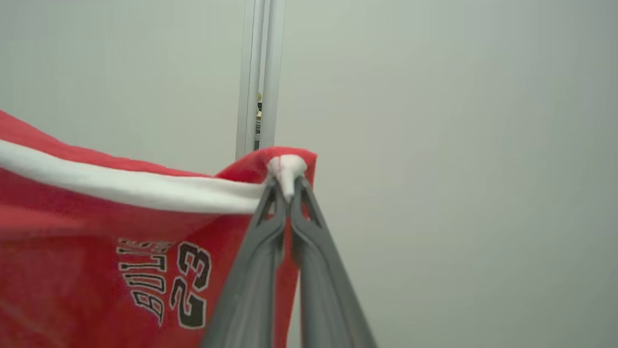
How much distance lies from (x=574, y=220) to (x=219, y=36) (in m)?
0.796

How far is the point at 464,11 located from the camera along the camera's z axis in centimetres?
53.1

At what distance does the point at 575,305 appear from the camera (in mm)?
577

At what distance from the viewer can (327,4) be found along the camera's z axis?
54.2 centimetres

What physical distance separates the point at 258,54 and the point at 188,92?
0.164 metres

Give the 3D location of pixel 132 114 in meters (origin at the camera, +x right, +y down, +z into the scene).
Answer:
(-0.375, -0.126, 0.566)

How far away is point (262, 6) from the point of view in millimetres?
544

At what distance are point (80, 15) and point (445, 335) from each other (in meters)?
1.024

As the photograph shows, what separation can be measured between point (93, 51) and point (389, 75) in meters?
0.618

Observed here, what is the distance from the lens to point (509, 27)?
1.738ft

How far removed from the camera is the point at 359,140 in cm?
56.8

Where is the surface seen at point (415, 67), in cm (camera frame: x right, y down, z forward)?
(20.4, -20.6, 54.8)

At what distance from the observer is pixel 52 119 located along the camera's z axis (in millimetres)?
567

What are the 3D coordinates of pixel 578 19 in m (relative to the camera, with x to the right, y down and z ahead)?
(0.504, -0.289, 0.520)

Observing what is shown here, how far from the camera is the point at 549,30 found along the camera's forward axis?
0.526m

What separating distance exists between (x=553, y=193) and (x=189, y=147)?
28.96 inches

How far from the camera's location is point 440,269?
58.5cm

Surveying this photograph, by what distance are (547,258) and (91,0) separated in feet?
3.525
